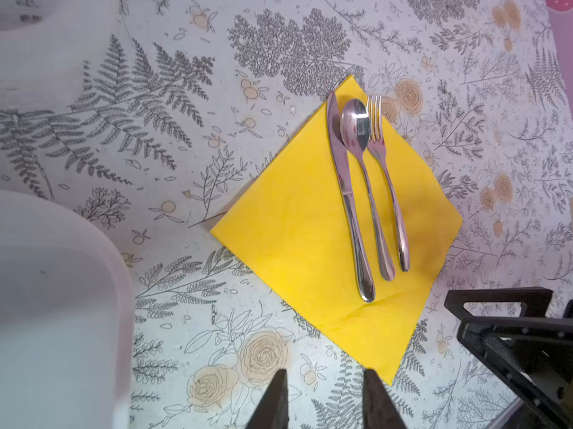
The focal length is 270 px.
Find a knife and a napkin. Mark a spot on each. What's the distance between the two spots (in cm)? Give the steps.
Knife: at (334, 117), depth: about 25.5 cm
Napkin: at (283, 228), depth: about 22.3 cm
Gap in the image plane: about 10.7 cm
Depth gap = 25.5 - 22.3 = 3.2 cm
Distance = sqrt(gap in the image plane^2 + depth gap^2) = sqrt(10.7^2 + 3.2^2) = 11.2 cm
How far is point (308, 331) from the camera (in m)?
0.23
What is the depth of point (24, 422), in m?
0.15
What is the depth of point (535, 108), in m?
0.42
